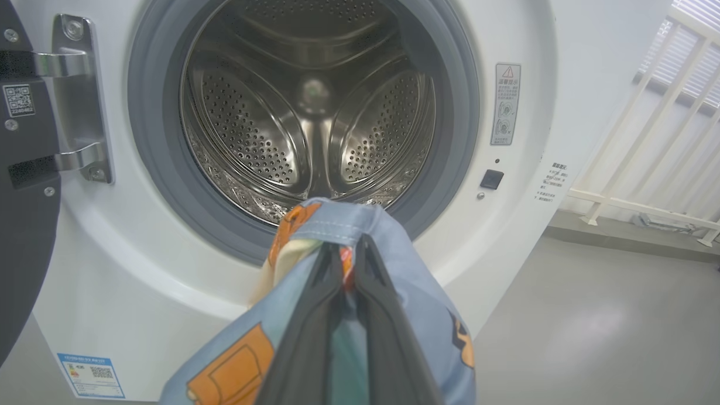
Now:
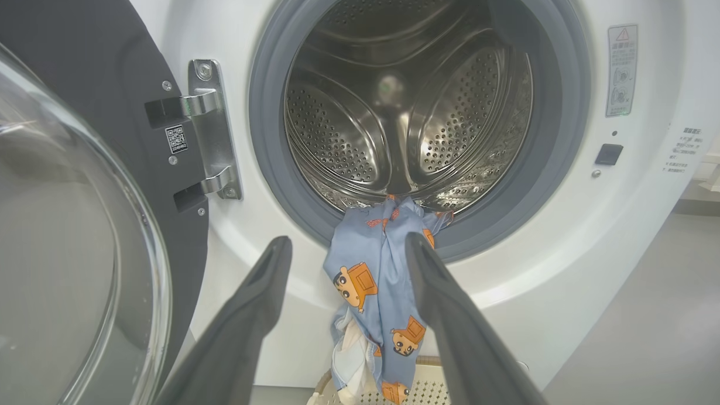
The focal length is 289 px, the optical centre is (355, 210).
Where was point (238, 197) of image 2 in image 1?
[107, 180]
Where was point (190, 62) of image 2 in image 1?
[57, 17]
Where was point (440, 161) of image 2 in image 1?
[360, 172]
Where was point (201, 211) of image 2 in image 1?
[49, 191]
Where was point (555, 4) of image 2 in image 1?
[451, 33]
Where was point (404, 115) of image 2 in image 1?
[327, 121]
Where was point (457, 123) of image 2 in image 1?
[379, 137]
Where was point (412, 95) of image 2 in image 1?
[336, 102]
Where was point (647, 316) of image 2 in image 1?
[528, 328]
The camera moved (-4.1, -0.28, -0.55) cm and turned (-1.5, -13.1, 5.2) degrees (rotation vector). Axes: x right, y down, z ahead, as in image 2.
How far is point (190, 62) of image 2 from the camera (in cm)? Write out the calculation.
Match in image 1: (57, 17)
Lens distortion: too large to triangulate
Depth ~ 25.6 cm
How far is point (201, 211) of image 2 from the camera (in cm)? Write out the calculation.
Match in image 1: (49, 191)
Lens distortion: too large to triangulate
Depth ~ 27.1 cm
